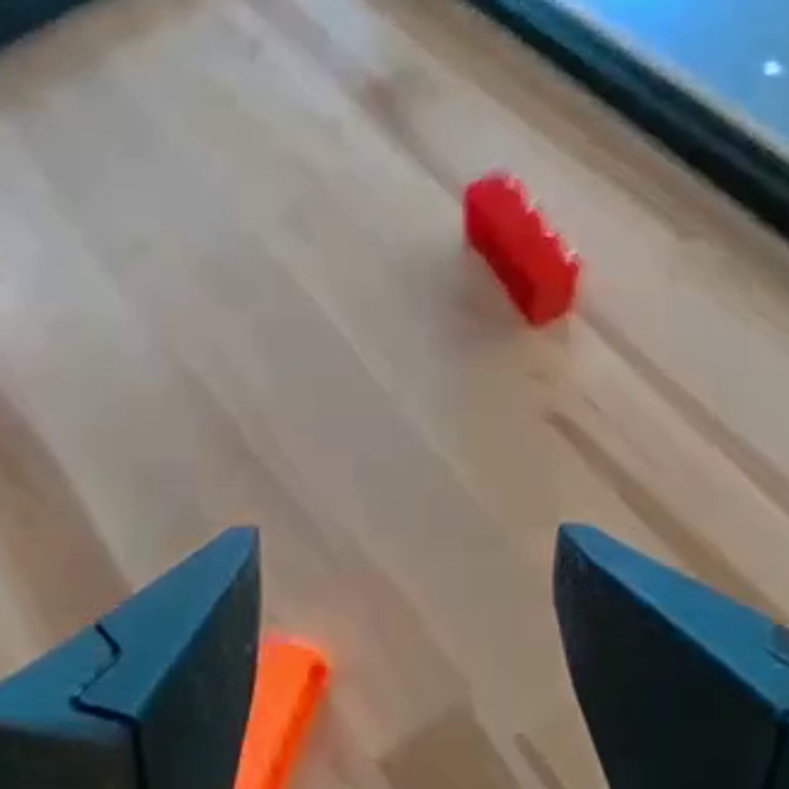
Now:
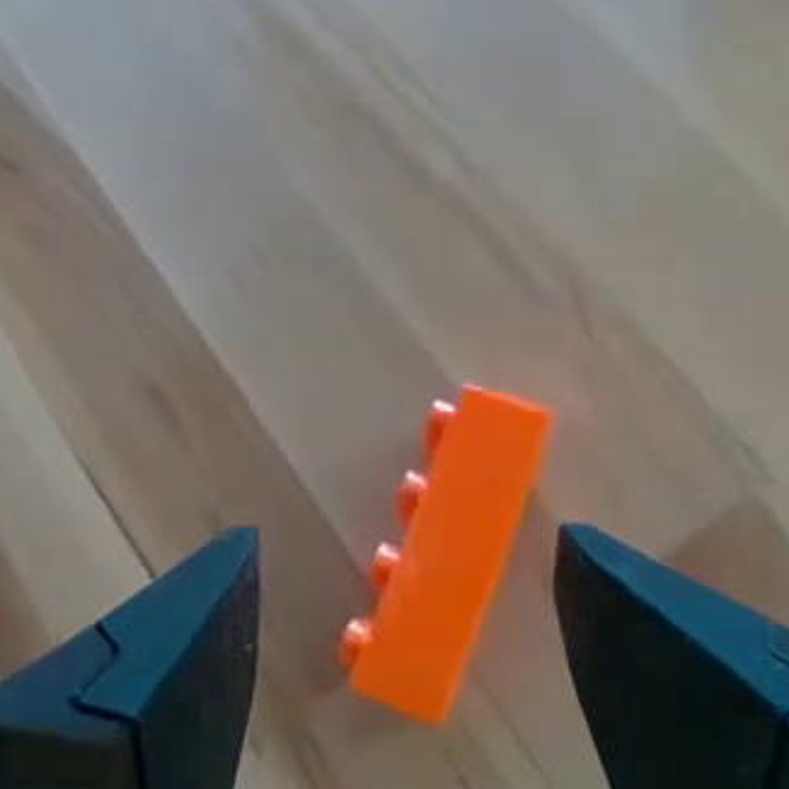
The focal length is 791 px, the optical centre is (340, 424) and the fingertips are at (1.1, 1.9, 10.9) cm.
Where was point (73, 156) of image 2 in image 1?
[62, 469]
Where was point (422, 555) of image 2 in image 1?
[249, 747]
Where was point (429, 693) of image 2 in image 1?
out of view
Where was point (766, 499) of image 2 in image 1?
[468, 703]
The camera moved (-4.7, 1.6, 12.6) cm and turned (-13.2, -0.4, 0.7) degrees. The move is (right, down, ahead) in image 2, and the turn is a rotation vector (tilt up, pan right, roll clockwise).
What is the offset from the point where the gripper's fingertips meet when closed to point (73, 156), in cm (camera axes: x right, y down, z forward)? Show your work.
Same point in image 1: (62, 469)
Lens distortion: small
Corrected for the turn = (62, 469) rotated by (13.2, 0.4, -0.7) degrees = (64, 289)
Disparity in y = 289 - 156 = 133 px
Pixels from centre = 289 - 424 = -135 px
Depth = (focal length * move down - pixels from centre * move ahead) / disparity = (791 * 1.6 - (-135) * 12.6) / 133 = (1265.6 - (-1701)) / 133 = 2966.6 / 133 = 22.3 cm
Right of the camera = (x - centre x) * depth / focal length = (73 - 340) * 22.3 / 791 = -7.5 cm
Down from the camera = (y - centre y) * depth / focal length = (156 - 424) * 22.3 / 791 = -7.6 cm
From the fingertips = (right, down, depth) - fingertips = (-7.5, -7.6, 22.3) - (1.1, 1.9, 10.9) = (-8.6, -9.5, 11.4) cm
Between the fingers? no
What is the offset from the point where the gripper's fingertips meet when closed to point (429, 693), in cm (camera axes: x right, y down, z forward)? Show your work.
Same point in image 1: out of view, so can't triangulate
Depth by eye ≈ 15.2 cm
Right of the camera = (x - centre x) * depth / focal length = (429 - 340) * 15.2 / 791 = 1.7 cm
Down from the camera = (y - centre y) * depth / focal length = (693 - 424) * 15.2 / 791 = 5.2 cm
From the fingertips = (right, down, depth) - fingertips = (1.7, 5.2, 15.2) - (1.1, 1.9, 10.9) = (0.6, 3.3, 4.3) cm
Between the fingers? no
